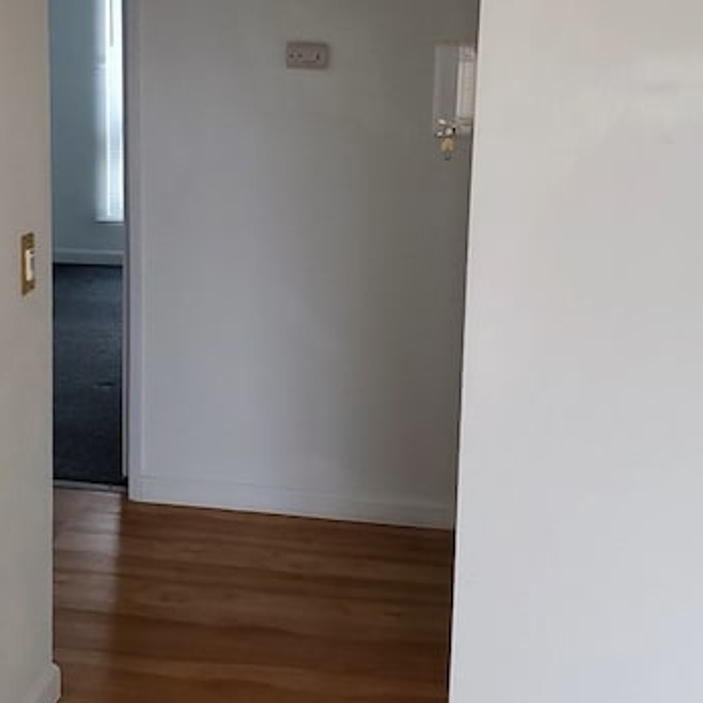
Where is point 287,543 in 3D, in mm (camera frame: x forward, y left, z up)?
(4099, 203, -598)

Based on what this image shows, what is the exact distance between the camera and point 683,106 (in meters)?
2.19

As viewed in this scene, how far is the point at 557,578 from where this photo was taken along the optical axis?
240 centimetres

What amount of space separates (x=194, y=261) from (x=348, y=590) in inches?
45.4

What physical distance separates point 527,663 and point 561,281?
71cm

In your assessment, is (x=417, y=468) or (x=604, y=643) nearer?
(x=604, y=643)

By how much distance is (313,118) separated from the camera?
4014mm

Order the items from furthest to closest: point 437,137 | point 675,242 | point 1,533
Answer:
point 437,137 → point 1,533 → point 675,242

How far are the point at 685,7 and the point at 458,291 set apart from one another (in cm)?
196

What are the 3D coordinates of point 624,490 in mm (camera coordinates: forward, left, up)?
(2354, -478, -242)

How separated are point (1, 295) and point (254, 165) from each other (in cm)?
161

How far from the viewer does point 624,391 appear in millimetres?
2313

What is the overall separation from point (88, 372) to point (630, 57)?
13.5 ft

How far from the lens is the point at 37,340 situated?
281cm

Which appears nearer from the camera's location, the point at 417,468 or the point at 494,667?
the point at 494,667

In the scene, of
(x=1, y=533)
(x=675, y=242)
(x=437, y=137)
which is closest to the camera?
(x=675, y=242)

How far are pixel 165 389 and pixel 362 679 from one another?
134cm

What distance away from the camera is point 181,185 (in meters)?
4.11

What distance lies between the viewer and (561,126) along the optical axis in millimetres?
2213

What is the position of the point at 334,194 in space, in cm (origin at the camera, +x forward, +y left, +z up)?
(406, 5, 50)

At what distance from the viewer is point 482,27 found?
2176 millimetres

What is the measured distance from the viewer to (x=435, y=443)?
421 centimetres

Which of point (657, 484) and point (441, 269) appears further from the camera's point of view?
point (441, 269)
